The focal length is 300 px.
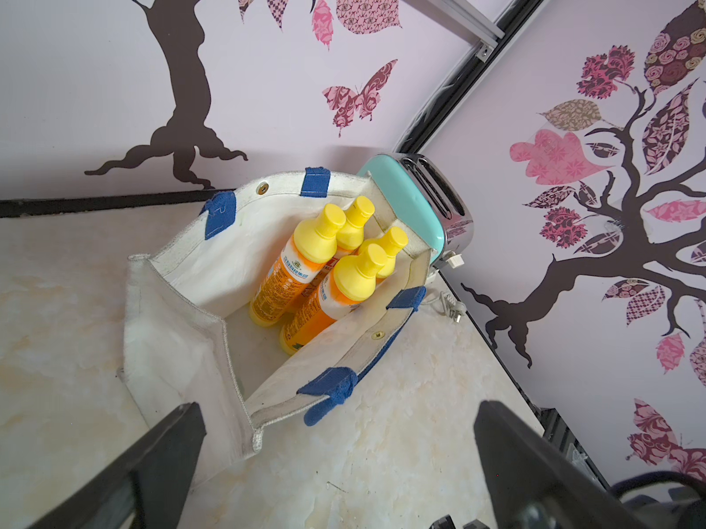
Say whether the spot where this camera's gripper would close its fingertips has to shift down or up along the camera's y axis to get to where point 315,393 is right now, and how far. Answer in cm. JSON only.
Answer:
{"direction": "down", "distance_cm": 4.4}

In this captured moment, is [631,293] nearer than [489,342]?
Yes

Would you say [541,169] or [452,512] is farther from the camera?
[541,169]

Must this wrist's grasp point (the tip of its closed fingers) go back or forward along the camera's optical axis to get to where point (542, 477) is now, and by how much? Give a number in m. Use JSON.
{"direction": "back", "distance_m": 0.028}

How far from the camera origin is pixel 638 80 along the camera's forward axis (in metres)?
0.565

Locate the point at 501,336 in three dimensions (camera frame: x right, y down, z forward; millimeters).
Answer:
(404, 183, 843)

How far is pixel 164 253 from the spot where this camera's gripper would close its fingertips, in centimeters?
17.5

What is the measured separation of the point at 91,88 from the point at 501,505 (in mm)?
517

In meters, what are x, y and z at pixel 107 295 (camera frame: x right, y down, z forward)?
(-0.320, 0.038, 0.368)

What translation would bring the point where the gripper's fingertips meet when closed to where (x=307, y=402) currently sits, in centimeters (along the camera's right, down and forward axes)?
(-2.8, 4.5, 11.7)

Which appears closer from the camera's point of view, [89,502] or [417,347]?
[89,502]

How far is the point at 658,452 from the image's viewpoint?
2.199 ft

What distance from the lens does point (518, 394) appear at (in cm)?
74.6

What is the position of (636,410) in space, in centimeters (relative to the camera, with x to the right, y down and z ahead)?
(60.2, 29.2, 67.9)

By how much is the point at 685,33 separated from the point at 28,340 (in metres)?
1.037

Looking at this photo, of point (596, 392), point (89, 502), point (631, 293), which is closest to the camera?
point (89, 502)

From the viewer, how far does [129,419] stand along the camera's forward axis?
323mm

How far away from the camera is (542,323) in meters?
0.767

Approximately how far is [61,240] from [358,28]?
545mm

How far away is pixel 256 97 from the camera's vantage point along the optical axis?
1.607 ft

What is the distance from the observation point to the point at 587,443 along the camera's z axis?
75.6 centimetres

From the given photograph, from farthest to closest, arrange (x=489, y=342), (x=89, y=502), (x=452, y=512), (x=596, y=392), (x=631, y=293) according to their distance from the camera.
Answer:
1. (x=489, y=342)
2. (x=596, y=392)
3. (x=631, y=293)
4. (x=452, y=512)
5. (x=89, y=502)

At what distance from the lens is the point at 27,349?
30.3 cm

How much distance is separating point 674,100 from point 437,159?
45.6cm

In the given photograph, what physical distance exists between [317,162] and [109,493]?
28.78 inches

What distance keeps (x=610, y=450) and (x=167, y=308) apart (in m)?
0.962

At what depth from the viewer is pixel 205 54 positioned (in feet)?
1.275
